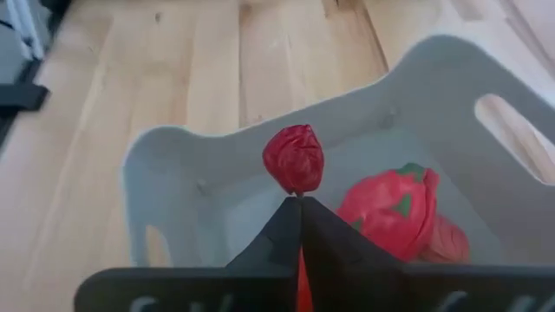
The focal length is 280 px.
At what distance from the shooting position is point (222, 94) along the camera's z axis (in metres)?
0.249

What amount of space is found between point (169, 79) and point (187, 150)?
94 millimetres

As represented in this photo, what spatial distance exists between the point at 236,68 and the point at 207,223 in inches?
5.80

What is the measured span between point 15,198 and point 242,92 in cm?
19.2

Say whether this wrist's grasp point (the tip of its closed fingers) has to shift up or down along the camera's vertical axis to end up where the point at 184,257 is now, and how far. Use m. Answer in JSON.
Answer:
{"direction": "down", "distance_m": 0.045}

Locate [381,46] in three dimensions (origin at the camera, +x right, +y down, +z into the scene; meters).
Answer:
(0.102, -0.109, 0.271)

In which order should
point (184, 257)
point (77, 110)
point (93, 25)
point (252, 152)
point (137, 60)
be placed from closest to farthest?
point (184, 257)
point (252, 152)
point (77, 110)
point (137, 60)
point (93, 25)

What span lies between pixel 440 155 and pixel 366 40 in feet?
0.448

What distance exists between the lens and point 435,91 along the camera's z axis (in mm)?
213

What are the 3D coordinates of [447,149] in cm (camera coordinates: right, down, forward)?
(12.9, -0.6, 21.0)

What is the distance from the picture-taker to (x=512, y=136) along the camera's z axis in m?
0.217

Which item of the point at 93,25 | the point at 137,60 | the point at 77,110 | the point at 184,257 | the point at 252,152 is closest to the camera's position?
the point at 184,257

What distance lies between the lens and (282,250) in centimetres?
6.4

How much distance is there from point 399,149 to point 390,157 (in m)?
0.011

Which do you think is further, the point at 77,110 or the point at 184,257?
the point at 77,110

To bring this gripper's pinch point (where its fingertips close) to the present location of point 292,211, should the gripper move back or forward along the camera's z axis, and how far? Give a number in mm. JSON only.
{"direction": "back", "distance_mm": 19}

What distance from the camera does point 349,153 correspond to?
218 millimetres

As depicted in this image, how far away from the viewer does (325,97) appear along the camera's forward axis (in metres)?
0.243

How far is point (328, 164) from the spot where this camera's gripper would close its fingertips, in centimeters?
10.8

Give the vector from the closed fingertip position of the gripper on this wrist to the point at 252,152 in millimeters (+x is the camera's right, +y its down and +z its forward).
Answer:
(-28, -22, 101)

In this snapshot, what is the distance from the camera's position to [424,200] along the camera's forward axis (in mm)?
155

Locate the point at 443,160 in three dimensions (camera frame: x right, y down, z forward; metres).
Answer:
(0.126, 0.002, 0.210)

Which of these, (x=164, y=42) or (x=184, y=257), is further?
(x=164, y=42)

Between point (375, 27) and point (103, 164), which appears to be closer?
point (103, 164)

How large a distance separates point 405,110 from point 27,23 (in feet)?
1.204

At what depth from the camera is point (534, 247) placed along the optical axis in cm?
17.1

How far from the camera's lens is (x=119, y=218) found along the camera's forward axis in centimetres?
19.7
